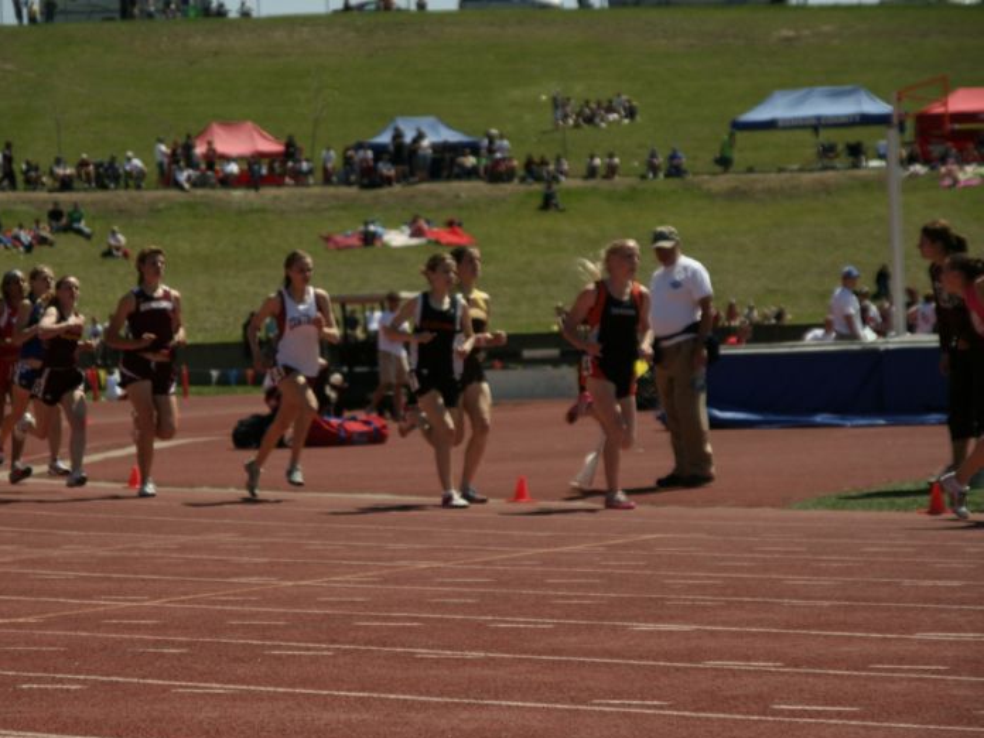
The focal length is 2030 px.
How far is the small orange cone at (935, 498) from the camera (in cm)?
1403.1
